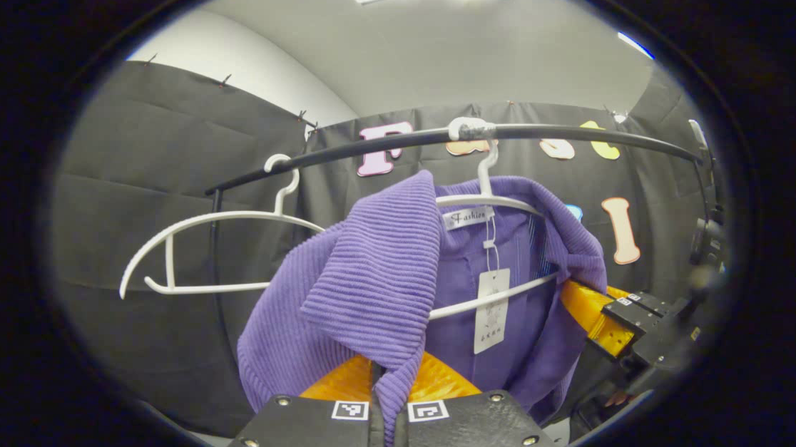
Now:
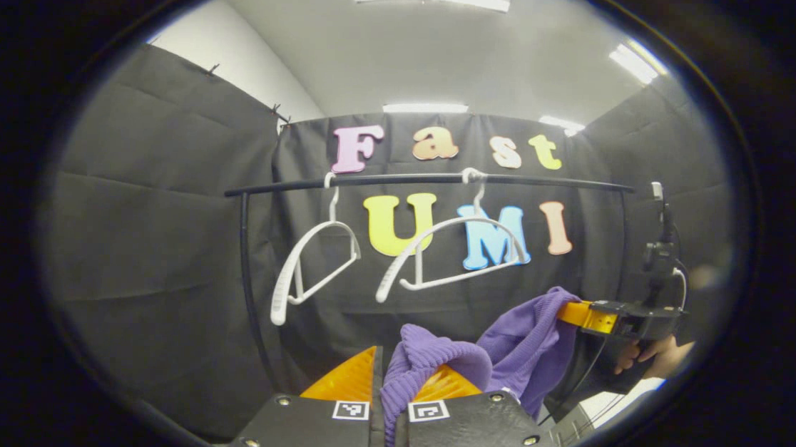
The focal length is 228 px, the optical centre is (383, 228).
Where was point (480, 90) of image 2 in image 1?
[518, 84]
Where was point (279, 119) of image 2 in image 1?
[307, 125]
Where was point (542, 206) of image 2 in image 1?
[604, 204]
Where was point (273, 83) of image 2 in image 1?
[301, 92]
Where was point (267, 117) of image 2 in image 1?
[293, 124]
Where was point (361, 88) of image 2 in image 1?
[397, 91]
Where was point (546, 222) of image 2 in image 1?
[611, 223]
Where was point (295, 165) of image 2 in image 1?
[321, 170]
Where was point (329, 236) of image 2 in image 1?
hidden
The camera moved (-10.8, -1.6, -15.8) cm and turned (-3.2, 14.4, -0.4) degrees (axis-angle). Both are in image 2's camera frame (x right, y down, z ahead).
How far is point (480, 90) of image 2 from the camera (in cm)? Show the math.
In image 1: (518, 84)
Lens distortion: too large to triangulate
Estimated depth ≈ 192.3 cm
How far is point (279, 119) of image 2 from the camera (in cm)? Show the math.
In image 1: (307, 125)
Lens distortion: too large to triangulate
Estimated depth ≈ 128.9 cm
